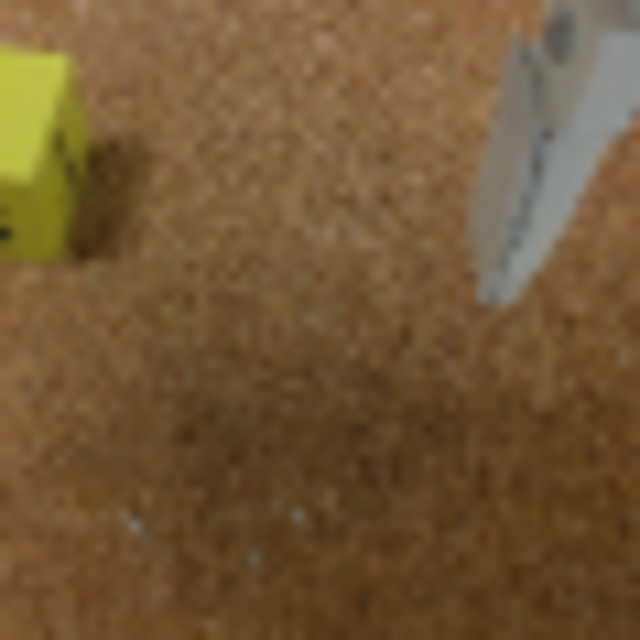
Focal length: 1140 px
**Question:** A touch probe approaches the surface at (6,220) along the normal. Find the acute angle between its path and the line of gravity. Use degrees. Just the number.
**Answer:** 90

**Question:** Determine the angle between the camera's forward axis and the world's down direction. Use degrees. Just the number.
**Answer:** 27

